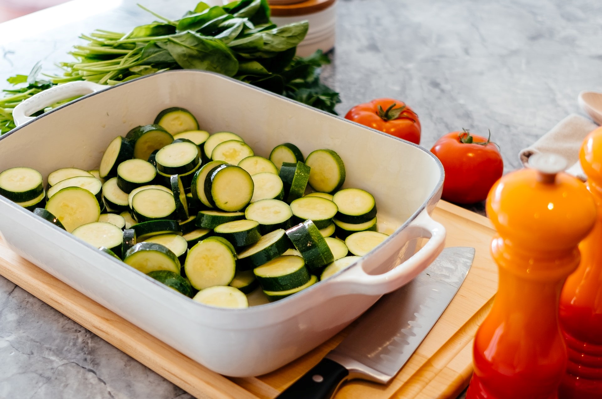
What's the z-distance of the zucchini slice with green skin @ (282, 273) from the camera, in centimeters? Reply in plain English. -> That's 69.6 cm.
Next, the distance between the zucchini slice with green skin @ (282, 273) and the red tomato @ (467, 166). Give it in centimeters. Reply in plain English. -> Roughly 28.7 cm.
In terms of depth, which comes first from the camera: the red tomato @ (467, 166) or the ceramic roasting dish handle @ (398, 272)? Reply in plain English. -> Looks like the ceramic roasting dish handle.
Of the two, point (588, 84) and the beige kitchen towel @ (563, 142), which is closest to the camera? Reply in plain English. -> The beige kitchen towel @ (563, 142), it seems.
What's the camera's distance to point (183, 157), in centimeters? Reply in plain English. -> Looks like 83.4 cm.
